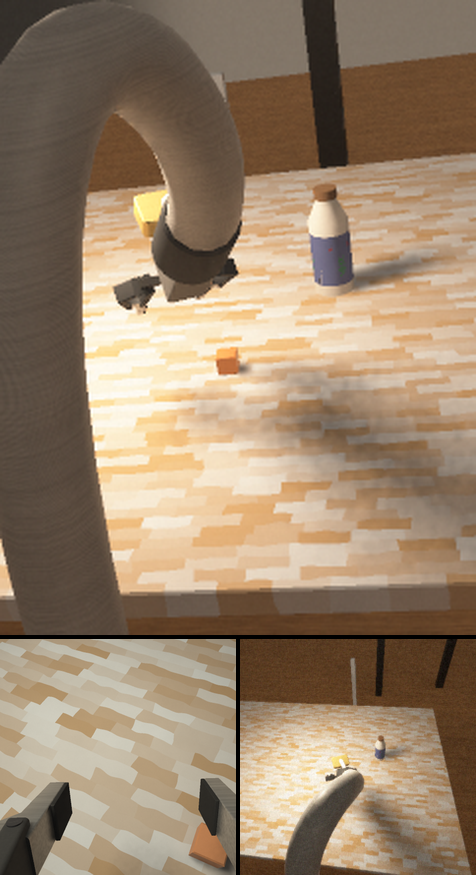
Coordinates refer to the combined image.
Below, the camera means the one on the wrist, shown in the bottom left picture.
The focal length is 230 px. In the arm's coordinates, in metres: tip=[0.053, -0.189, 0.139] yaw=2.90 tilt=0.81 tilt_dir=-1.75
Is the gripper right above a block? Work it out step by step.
Block: pixel (207, 848)
Where the gripper would land if it went straight down: (143, 834)
Offset right in the image ≈ 0.048 m
Offset up in the image ≈ -0.016 m
Image right, in the arm's axes = (cos(yaw), sin(yaw)) = (cos(2.90), sin(2.90)) = (-0.971, 0.239)
Image up, in the arm's axes = (-sin(yaw), cos(yaw)) = (-0.239, -0.971)
Move = offset right · image right + offset up · image up = 0.048 · (-0.971, 0.239) + (-0.016) · (-0.239, -0.971) = (-0.043, 0.027) m
Goal = tip + move = (0.053, -0.189) + (-0.043, 0.027) = (0.010, -0.162) m
Distance to move = √((-0.043)² + 0.027²) = 0.051 m
Lined up (within 0.02 m)? 0.051 ≥ 0.02, so no
